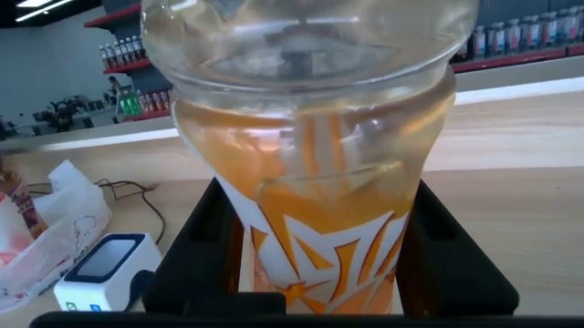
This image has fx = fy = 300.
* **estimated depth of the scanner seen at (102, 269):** 40.8 centimetres
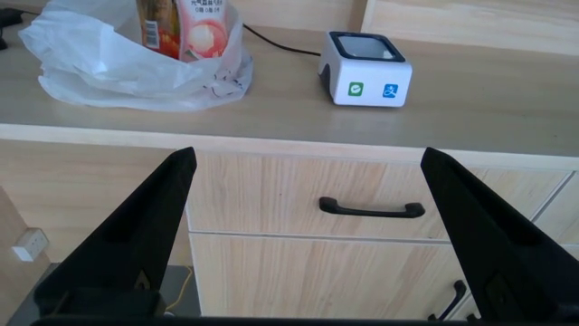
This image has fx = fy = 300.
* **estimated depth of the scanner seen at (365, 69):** 34.2 centimetres
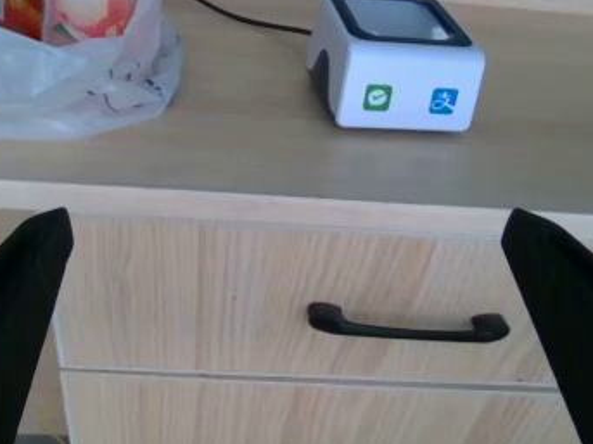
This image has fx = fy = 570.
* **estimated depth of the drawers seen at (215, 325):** 36.5 centimetres
